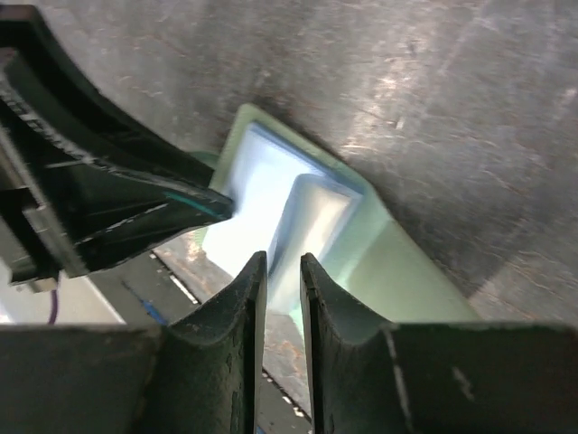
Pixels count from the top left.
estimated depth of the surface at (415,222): 163mm
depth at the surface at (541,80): 122mm
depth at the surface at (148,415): 33mm
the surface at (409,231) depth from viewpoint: 166mm
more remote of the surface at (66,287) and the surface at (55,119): The surface at (66,287)
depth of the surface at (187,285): 287mm
